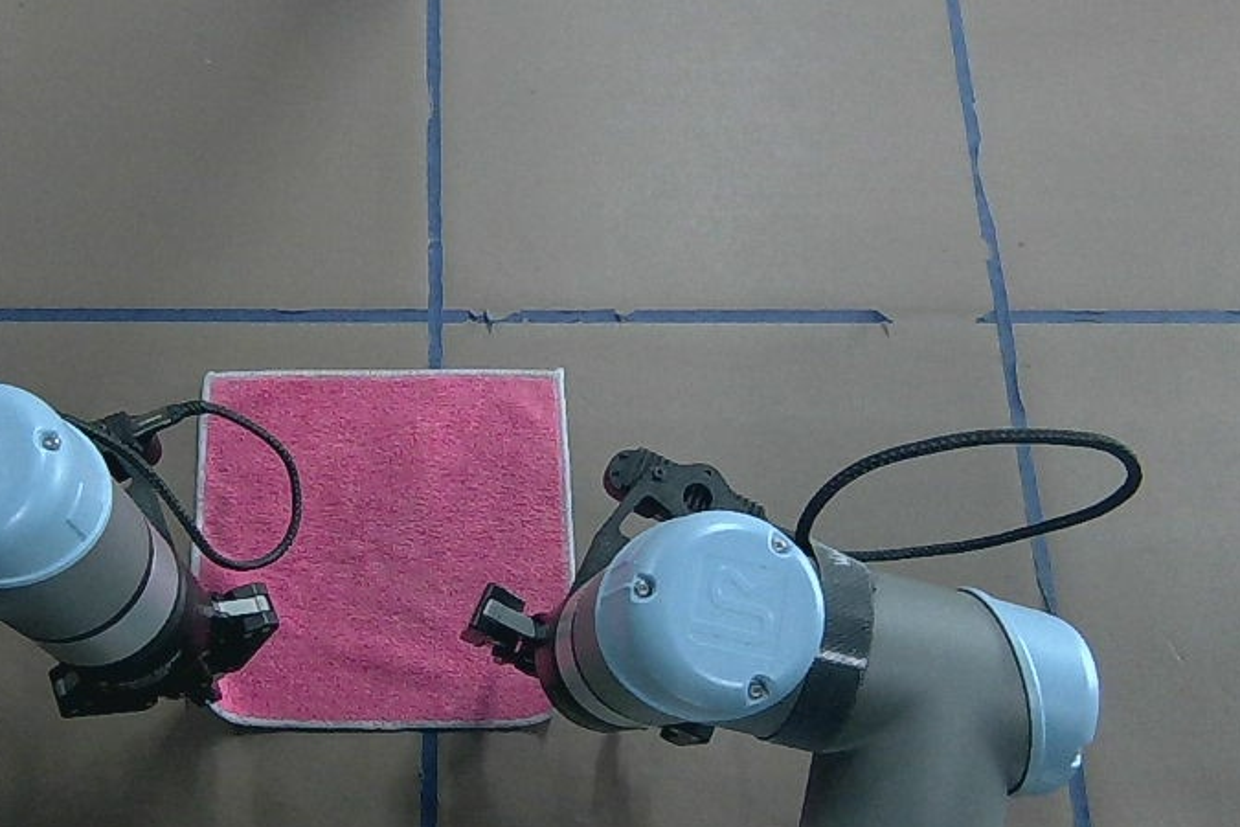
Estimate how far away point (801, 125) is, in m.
0.956
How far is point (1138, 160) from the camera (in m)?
0.945
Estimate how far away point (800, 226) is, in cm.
92.8
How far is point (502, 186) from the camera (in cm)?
93.8
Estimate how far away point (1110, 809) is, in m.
0.785
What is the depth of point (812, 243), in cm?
92.4
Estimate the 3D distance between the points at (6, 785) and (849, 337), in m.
0.627
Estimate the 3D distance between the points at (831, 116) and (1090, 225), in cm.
20.1
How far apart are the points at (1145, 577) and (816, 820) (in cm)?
44.7
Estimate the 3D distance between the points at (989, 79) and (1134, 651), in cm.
44.0
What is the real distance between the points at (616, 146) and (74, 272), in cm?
40.0
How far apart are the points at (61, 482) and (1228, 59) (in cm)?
94.4
